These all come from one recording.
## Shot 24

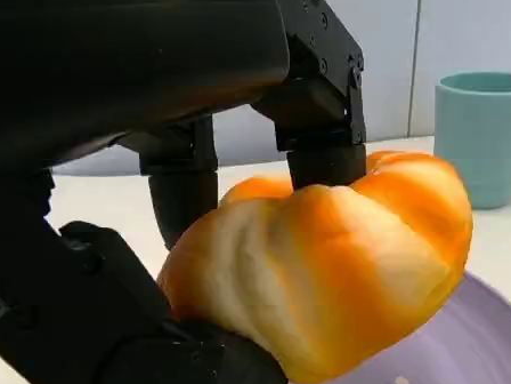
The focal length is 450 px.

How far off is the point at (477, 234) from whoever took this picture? 315 mm
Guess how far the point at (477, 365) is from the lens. 204 mm
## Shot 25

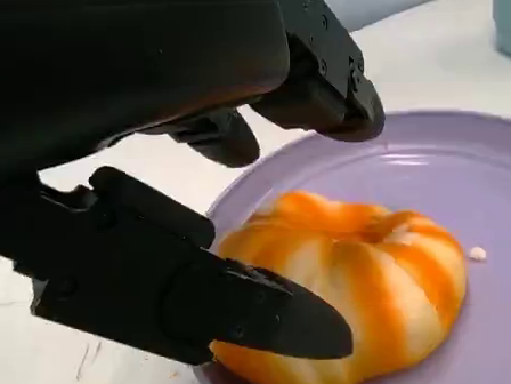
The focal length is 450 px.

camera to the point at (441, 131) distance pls 244 mm
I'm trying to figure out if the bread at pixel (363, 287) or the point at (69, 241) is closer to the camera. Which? the point at (69, 241)
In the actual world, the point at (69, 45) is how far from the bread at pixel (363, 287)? 123 mm
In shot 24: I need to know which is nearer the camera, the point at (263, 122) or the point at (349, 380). the point at (349, 380)
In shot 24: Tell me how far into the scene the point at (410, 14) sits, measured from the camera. 438 mm
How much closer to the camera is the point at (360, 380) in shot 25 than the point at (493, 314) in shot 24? 57 mm
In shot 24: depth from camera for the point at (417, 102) 484 mm
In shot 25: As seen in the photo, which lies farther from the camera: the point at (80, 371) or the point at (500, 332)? the point at (80, 371)
